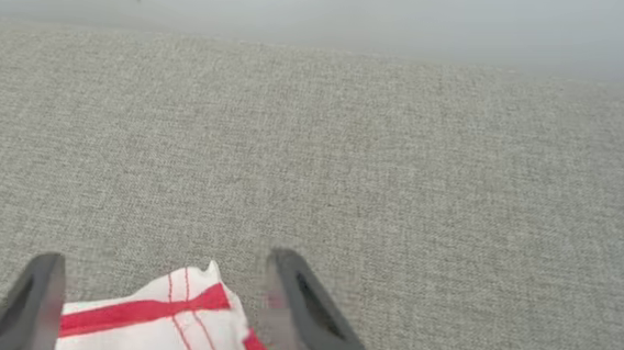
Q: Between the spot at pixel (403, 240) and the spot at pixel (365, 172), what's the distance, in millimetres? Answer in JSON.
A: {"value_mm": 32}
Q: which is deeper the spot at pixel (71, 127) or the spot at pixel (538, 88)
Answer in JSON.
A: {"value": "spot at pixel (538, 88)"}
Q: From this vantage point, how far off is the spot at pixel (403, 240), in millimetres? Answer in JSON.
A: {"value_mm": 188}
